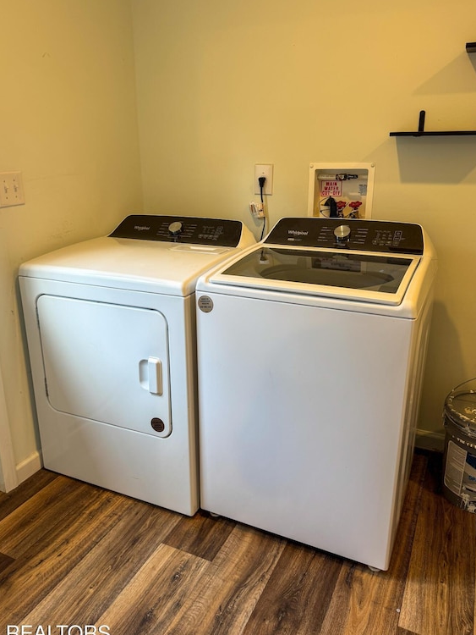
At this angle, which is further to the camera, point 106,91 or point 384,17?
point 106,91

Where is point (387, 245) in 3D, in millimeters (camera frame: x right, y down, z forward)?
(525, -251, 1765)

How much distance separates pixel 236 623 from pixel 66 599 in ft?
1.63

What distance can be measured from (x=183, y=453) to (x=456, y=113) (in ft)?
4.91

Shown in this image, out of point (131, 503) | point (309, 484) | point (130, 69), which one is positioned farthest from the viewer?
point (130, 69)

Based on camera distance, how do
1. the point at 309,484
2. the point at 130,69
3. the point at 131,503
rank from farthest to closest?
1. the point at 130,69
2. the point at 131,503
3. the point at 309,484

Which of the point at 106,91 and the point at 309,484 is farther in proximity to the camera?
the point at 106,91

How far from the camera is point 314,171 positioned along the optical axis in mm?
2000

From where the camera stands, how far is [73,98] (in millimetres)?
1905

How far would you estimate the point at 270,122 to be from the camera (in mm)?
2019

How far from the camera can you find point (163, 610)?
1.43 m

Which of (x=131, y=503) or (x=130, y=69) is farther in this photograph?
(x=130, y=69)

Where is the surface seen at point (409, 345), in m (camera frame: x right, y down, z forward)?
(0.44, 0.07, 1.30)

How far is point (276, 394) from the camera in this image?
1503 mm

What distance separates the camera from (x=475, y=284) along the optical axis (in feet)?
6.18

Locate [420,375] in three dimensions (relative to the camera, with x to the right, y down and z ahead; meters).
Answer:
(0.64, 0.20, 1.77)

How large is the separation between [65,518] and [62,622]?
419 millimetres

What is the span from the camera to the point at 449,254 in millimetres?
1890

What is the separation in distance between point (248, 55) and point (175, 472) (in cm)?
161

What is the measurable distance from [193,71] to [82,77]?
1.51 ft

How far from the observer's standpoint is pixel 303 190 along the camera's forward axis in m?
2.04

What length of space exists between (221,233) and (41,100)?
807 millimetres

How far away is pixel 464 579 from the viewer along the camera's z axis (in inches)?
60.5
